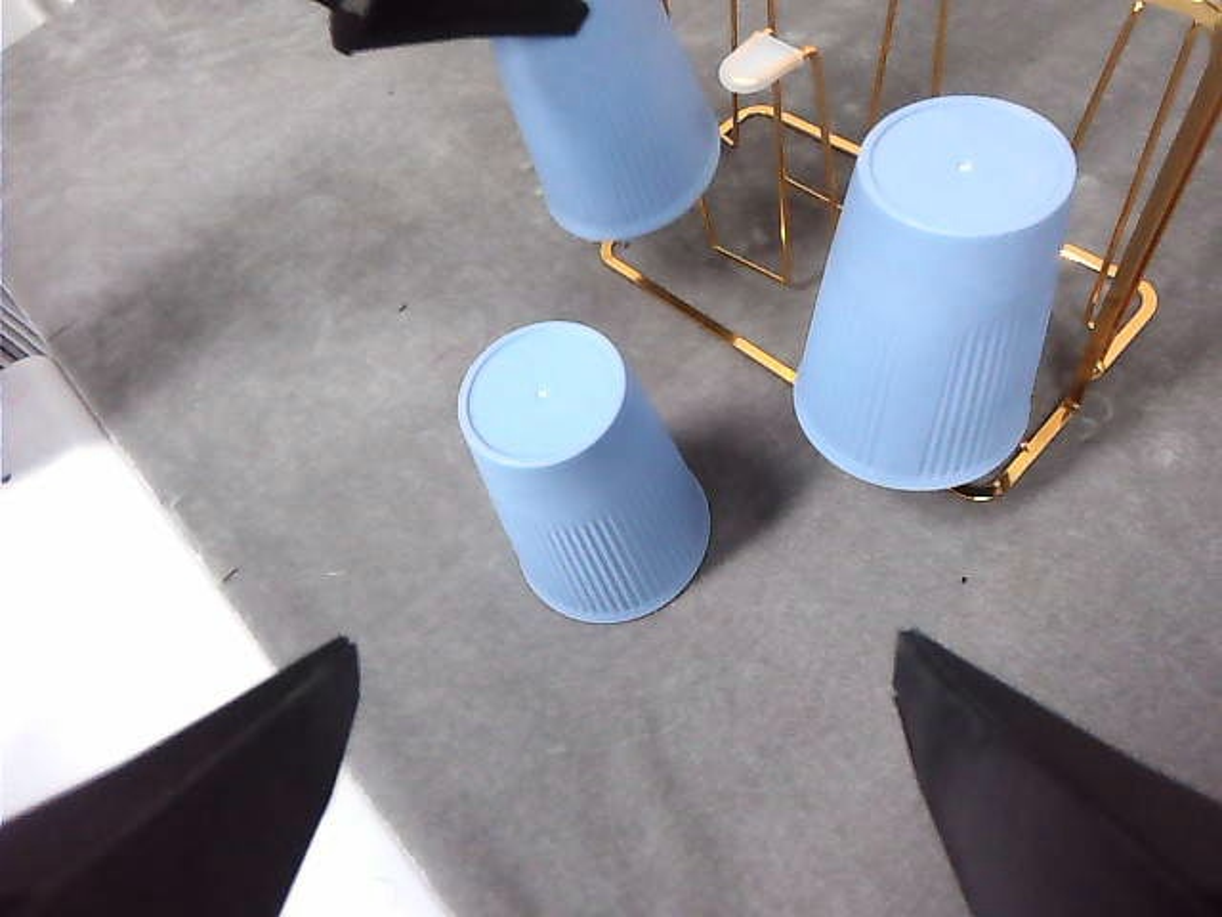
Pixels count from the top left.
I need the width of the blue cup at column 600, row 505. (Unit: cm) A rough figure will do. Tell me briefly.
=> 6 centimeters
The blue cup at column 600, row 505 — depth (cm)? A rough figure will do. Answer in a sentence.
=> The camera is 28 centimeters from the blue cup at column 600, row 505.
